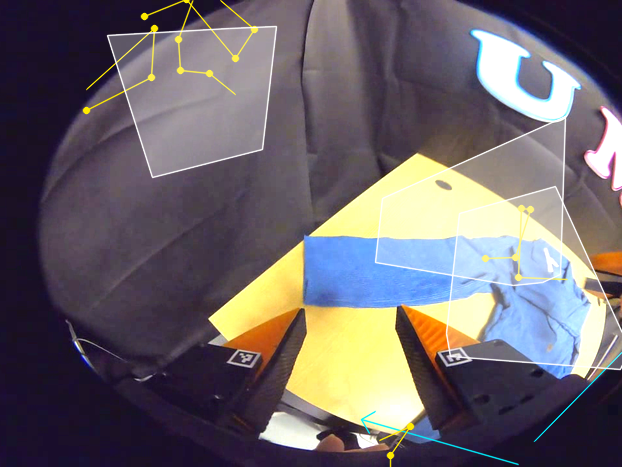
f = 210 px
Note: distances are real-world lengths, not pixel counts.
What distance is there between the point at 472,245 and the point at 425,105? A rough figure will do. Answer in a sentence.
In the real scene, the point at 472,245 and the point at 425,105 are separated by 47 cm, point to point.
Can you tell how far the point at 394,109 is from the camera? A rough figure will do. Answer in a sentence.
The point at 394,109 has a depth from the camera of 50 cm.
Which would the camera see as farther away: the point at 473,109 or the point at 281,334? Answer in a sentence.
Between the point at 473,109 and the point at 281,334, the more distant from the lens is the point at 473,109.
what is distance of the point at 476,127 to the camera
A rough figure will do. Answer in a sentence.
The distance between the lens and the point at 476,127 is 36 cm.
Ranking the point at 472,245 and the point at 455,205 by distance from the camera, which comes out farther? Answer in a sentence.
Of the pair the point at 472,245 and the point at 455,205, the one farther out is the point at 455,205.
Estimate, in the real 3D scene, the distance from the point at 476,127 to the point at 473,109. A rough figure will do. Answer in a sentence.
The real-world distance between the point at 476,127 and the point at 473,109 is approximately 6 cm.
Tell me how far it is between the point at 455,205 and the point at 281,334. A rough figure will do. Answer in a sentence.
The straight-line distance between the point at 455,205 and the point at 281,334 is 53 cm.
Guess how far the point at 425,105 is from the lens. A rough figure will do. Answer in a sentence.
From where the picture was taken, the point at 425,105 is about 42 cm away.
